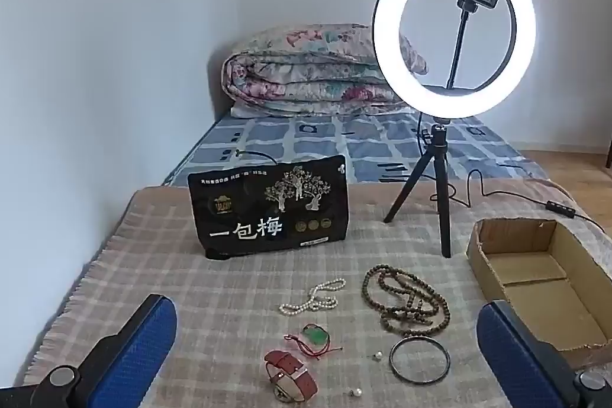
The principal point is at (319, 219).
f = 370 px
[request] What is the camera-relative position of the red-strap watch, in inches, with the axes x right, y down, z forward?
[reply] (-1.2, 6.7, 12.5)
